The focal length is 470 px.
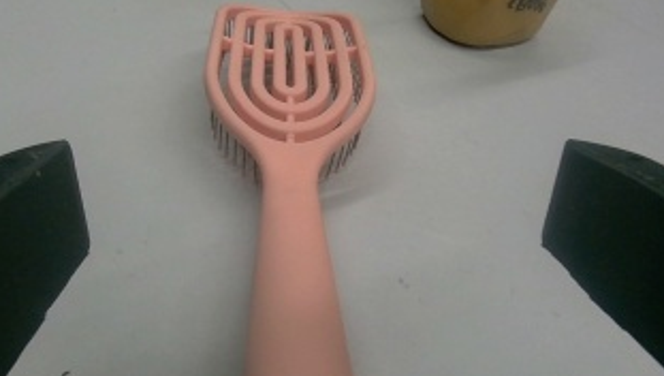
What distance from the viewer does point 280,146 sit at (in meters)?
0.18

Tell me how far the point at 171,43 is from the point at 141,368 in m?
0.19

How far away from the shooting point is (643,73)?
0.32m

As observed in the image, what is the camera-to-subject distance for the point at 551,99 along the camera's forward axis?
28.0 cm

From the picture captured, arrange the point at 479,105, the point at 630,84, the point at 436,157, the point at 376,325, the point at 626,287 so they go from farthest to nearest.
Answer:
1. the point at 630,84
2. the point at 479,105
3. the point at 436,157
4. the point at 376,325
5. the point at 626,287

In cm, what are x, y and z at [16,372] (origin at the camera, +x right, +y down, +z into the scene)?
(-9.5, 5.5, 13.1)

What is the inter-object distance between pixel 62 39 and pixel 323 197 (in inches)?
7.19

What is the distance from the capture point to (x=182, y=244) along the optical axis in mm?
171

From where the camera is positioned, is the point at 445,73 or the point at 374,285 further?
the point at 445,73

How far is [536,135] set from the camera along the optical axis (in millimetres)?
252

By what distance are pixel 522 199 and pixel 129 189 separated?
0.17 meters

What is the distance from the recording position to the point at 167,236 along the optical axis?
172 mm

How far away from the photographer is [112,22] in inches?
10.71

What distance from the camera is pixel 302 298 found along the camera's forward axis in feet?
0.40

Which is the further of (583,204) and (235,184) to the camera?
(235,184)

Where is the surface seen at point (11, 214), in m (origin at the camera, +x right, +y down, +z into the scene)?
(-0.046, 0.004, 0.062)

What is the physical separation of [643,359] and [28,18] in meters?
0.34

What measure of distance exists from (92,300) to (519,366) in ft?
0.47

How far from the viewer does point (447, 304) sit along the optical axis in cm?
17.2

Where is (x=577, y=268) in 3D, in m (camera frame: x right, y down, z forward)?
(0.043, 0.014, 0.085)

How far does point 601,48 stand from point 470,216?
8.45 inches

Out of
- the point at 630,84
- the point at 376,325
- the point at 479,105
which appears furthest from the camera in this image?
the point at 630,84
